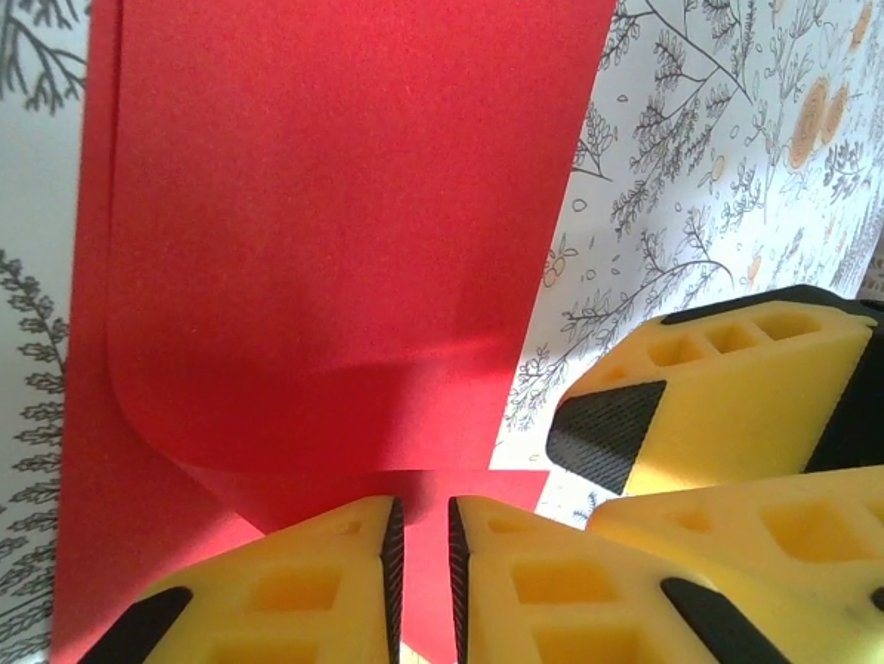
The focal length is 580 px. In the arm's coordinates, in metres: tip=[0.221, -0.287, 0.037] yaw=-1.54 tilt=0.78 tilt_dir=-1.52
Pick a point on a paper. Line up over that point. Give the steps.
Paper: at (338, 175)
Spot straight below the gripper: (339, 457)
Offset right in the picture ≈ 0.005 m
Offset up in the picture ≈ 0.052 m
Picture right, in the arm's axes = (cos(yaw), sin(yaw)) = (cos(-1.54), sin(-1.54)) = (0.031, -1.000)
Picture up, in the arm's axes = (-sin(yaw), cos(yaw)) = (1.000, 0.031)
Move = offset right × picture right + offset up × picture up = 0.005 × (0.031, -1.000) + 0.052 × (1.000, 0.031) = (0.052, -0.003) m
New position = tip + move = (0.221, -0.287) + (0.052, -0.003) = (0.273, -0.290) m
Length of the move = √(0.052² + (-0.003)²) = 0.052 m
Already lined up (within 0.02 m)? 0.052 ≥ 0.02, so no
